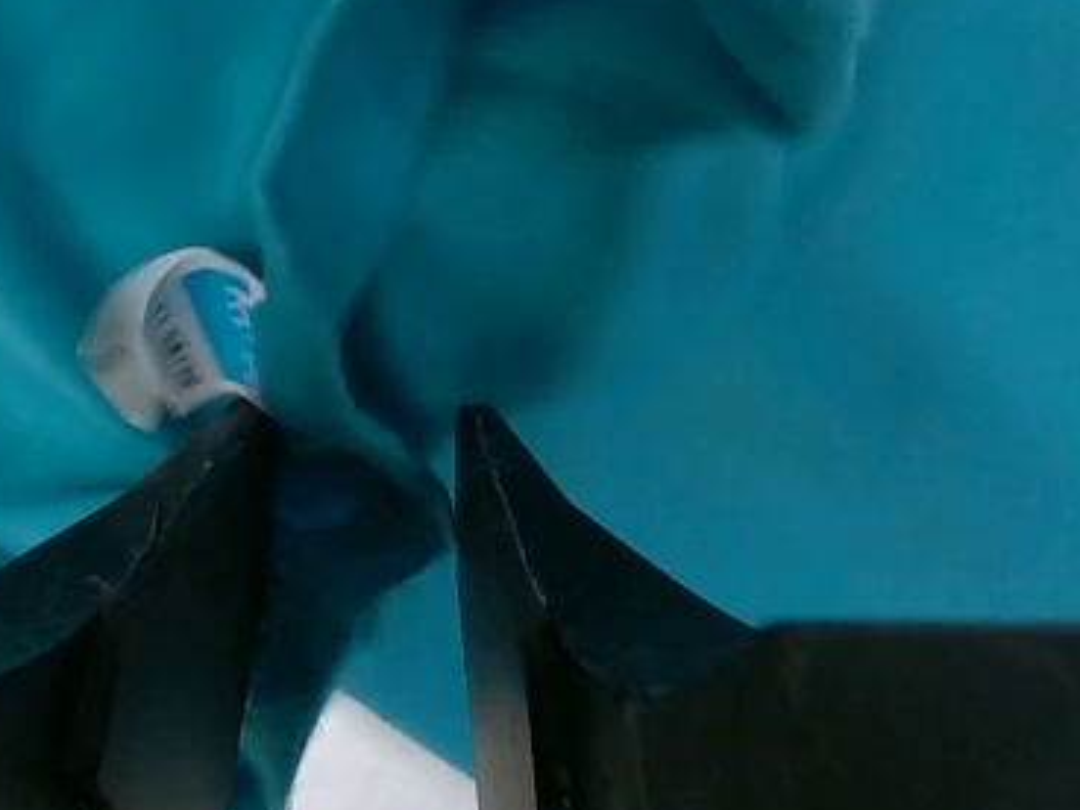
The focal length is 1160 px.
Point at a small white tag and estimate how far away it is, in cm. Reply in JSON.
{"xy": [174, 336], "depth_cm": 15.0}
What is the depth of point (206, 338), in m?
0.151
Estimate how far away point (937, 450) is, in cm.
17.4
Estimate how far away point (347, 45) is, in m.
0.136
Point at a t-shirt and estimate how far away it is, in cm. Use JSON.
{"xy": [908, 174], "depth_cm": 15.8}
